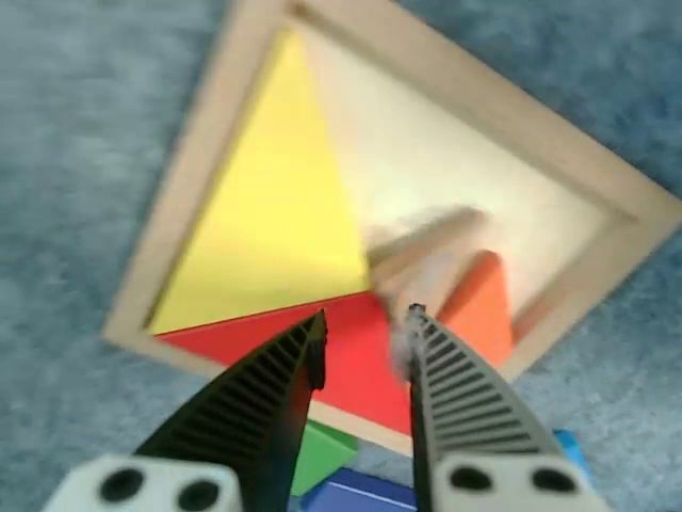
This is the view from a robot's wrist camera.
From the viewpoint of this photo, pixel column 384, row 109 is 0.116 metres away.
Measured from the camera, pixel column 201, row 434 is 0.087 metres away.
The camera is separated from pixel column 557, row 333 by 0.146 metres.
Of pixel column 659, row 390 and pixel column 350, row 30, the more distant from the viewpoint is pixel column 659, row 390.
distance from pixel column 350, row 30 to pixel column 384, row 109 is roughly 0.021 metres
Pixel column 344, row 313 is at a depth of 0.140 metres.
